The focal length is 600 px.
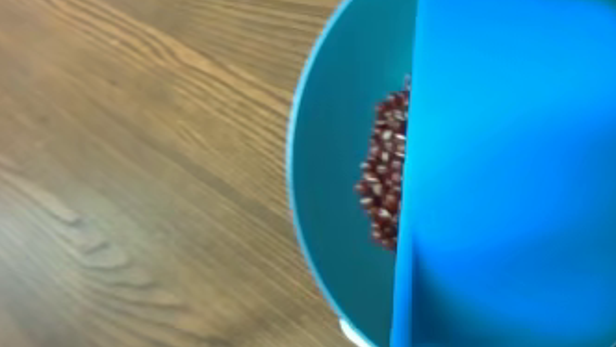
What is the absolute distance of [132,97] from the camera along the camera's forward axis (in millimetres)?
470

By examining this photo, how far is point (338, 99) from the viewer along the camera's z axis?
254 millimetres

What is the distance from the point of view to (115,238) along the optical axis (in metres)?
0.476

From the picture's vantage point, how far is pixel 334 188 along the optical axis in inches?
10.09

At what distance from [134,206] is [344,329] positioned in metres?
0.201

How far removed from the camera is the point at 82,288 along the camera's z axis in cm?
49.8

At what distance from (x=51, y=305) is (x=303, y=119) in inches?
14.37

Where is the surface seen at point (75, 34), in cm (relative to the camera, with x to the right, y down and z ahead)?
(-18.2, -11.1, 51.7)

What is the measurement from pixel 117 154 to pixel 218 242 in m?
0.120

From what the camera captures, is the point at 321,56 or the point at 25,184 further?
the point at 25,184

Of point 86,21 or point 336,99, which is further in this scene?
point 86,21

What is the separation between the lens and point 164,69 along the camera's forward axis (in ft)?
1.479

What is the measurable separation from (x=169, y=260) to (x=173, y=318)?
40mm

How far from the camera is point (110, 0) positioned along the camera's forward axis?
49.2cm

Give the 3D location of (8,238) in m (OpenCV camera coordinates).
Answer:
(-0.253, 0.056, 0.563)

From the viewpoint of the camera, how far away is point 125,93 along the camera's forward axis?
0.476 metres

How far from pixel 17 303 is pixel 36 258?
0.153 ft

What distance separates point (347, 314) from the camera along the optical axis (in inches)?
8.96

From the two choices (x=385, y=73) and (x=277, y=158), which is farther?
(x=277, y=158)

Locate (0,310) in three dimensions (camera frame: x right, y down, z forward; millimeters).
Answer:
(-262, 119, 566)

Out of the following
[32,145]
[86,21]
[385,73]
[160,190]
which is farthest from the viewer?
[32,145]

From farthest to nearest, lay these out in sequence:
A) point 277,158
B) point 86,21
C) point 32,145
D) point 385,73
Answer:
point 32,145, point 86,21, point 277,158, point 385,73

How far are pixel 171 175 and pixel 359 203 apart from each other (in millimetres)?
215
